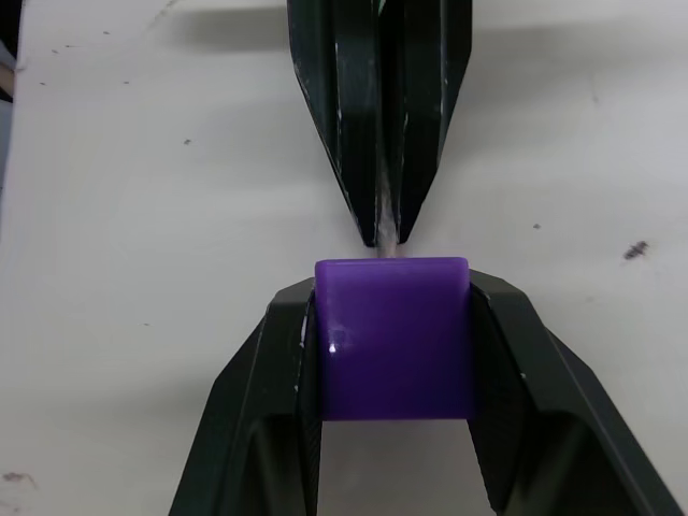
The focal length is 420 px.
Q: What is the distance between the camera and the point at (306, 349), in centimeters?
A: I'd say 6.9 centimeters.
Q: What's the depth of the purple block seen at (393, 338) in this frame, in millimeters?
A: That's 77 millimeters.
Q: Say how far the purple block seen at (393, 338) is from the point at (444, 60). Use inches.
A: I'd say 2.2 inches.
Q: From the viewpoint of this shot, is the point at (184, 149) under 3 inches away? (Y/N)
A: N.
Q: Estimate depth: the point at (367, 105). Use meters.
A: Its depth is about 0.081 meters.
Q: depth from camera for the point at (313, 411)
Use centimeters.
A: Its depth is about 6.8 centimeters.
